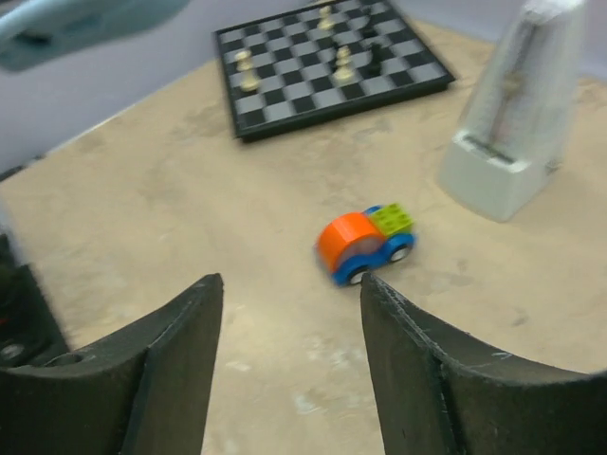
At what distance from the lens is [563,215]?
43.2 centimetres

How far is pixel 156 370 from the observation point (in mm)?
77

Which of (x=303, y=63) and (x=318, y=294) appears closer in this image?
(x=318, y=294)

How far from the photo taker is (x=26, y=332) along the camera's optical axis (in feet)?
1.38

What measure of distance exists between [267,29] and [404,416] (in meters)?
0.75

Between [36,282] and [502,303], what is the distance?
1.641 ft

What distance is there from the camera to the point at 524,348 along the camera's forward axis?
35.5cm

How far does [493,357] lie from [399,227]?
1.100 ft

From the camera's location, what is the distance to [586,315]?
36.5 cm

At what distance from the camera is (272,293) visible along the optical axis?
0.42 meters

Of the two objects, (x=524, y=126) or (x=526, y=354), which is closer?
(x=526, y=354)

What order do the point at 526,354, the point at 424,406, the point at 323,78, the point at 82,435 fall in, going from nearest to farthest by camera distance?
1. the point at 82,435
2. the point at 424,406
3. the point at 526,354
4. the point at 323,78

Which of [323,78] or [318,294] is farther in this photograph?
[323,78]

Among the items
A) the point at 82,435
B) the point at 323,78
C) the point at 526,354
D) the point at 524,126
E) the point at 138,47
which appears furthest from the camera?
the point at 138,47

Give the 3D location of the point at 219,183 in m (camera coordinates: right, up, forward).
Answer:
(-0.109, 0.057, 0.531)

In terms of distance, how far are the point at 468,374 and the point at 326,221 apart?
40.9cm

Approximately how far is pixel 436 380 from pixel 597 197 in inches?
18.57

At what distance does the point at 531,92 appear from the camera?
1.161 ft

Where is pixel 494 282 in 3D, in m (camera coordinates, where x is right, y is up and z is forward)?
(0.183, -0.052, 0.396)

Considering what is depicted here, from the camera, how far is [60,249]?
1.635ft

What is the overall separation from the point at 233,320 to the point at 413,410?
0.34 metres

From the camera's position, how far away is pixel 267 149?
558 mm

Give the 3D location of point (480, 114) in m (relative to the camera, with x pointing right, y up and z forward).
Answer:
(0.172, 0.110, 0.404)
